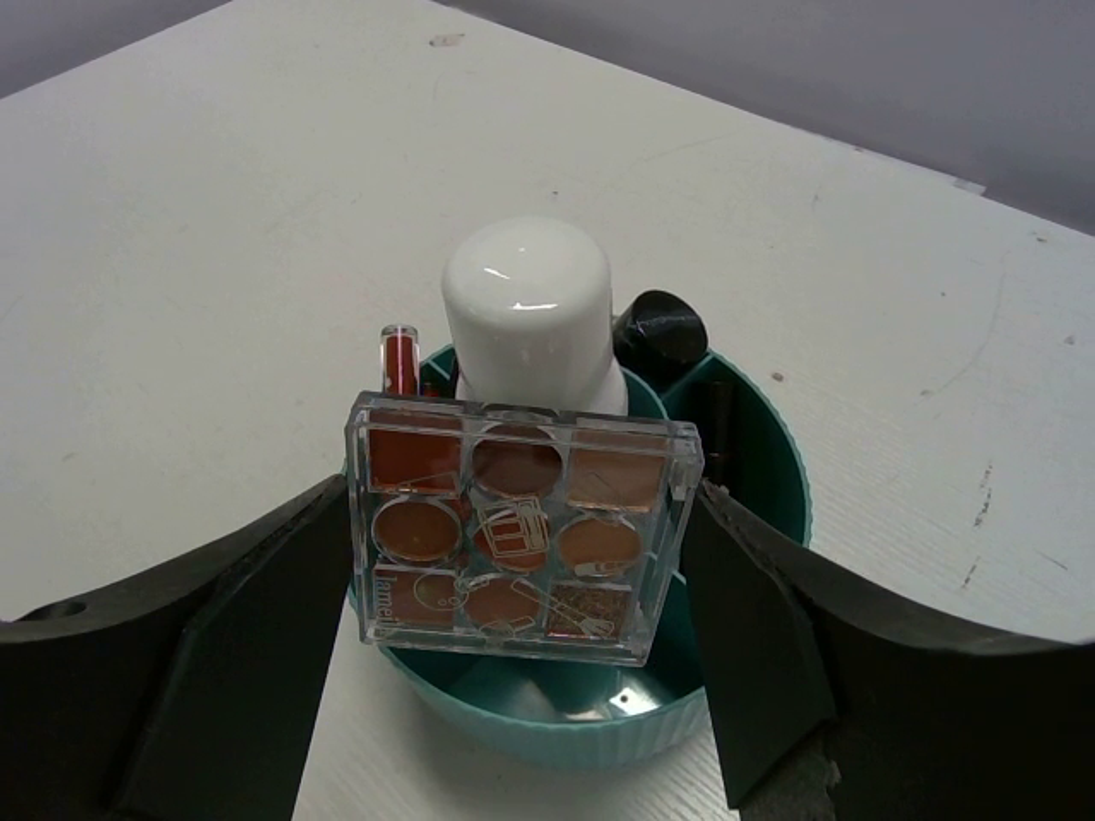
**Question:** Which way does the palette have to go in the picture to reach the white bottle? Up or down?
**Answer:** up

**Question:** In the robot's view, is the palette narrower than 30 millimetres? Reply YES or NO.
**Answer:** NO

